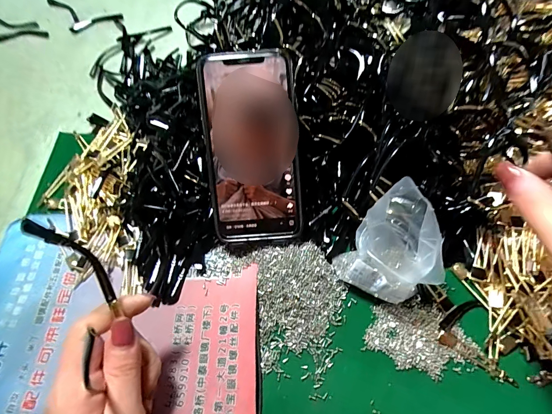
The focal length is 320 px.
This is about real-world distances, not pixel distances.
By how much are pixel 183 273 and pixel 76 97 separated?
0.287 metres

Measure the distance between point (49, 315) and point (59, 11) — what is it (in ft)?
1.486

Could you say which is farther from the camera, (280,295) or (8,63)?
(8,63)

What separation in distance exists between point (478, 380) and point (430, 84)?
238 millimetres

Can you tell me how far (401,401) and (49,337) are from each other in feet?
0.972

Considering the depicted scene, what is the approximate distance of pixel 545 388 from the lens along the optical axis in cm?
23.4

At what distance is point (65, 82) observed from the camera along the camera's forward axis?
438 millimetres

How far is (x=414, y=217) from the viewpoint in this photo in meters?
0.240

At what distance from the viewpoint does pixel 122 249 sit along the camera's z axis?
1.023 ft

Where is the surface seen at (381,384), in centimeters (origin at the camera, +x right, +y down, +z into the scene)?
(8.4, 14.1, 24.8)

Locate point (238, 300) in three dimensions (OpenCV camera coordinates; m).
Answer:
(-0.032, 0.082, 0.281)

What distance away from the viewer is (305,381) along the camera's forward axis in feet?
0.836

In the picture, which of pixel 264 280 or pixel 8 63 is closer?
pixel 264 280

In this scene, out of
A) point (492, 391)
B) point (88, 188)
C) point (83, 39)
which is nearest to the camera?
point (492, 391)

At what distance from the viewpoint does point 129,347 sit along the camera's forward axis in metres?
0.217

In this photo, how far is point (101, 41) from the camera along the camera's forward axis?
0.455 m

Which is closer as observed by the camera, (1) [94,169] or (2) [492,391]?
(2) [492,391]

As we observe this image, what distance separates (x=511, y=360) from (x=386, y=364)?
0.099 m

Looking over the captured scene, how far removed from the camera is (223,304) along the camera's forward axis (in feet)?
0.927

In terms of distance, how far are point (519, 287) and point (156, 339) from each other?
1.004 ft

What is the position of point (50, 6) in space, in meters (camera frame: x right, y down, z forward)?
(-0.335, -0.299, 0.500)

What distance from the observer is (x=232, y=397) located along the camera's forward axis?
0.830 feet

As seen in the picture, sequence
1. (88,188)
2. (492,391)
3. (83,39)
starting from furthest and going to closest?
(83,39)
(88,188)
(492,391)
